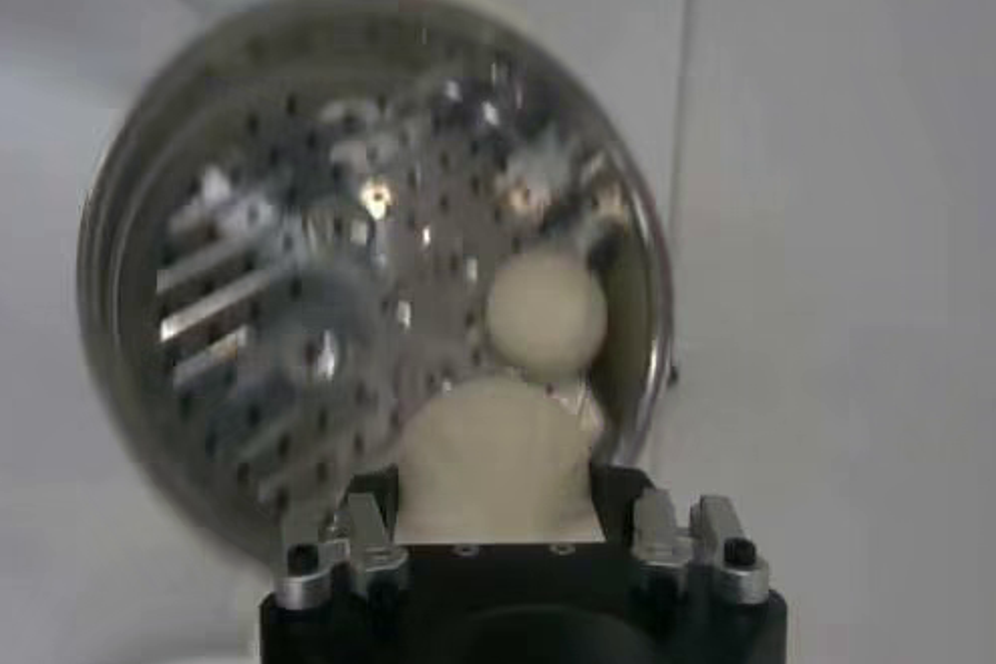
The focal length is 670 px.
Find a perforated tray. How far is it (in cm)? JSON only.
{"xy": [302, 308], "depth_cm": 36.7}
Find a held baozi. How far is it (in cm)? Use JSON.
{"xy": [498, 461], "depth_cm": 22.9}
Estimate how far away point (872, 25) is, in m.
0.79
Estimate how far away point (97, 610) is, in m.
0.44
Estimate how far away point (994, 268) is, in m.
0.79
